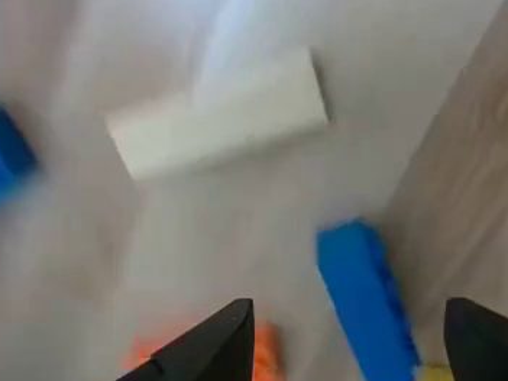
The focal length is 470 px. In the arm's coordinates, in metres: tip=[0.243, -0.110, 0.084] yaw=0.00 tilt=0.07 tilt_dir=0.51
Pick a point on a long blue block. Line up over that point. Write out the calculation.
Long blue block: at (366, 307)
Going straight down, the gripper lands at: (318, 221)
Error right in the picture ≈ 0.015 m
Error up in the picture ≈ -0.024 m
Picture right, in the arm's axes = (cos(yaw), sin(yaw)) = (cos(0.00), sin(0.00)) = (1.000, 0.000)
Picture up, in the arm's axes = (-sin(yaw), cos(yaw)) = (0.000, 1.000)
Move = error right * picture right + error up * picture up = 0.015 * (1.000, 0.000) + (-0.024) * (0.000, 1.000) = (0.015, -0.024) m
New position = tip + move = (0.243, -0.110) + (0.015, -0.024) = (0.258, -0.134) m
Length of the move = sqrt(0.015^2 + (-0.024)^2) = 0.028 m
Lined up before moving (within 0.02 m)? 0.028 >= 0.02, so no
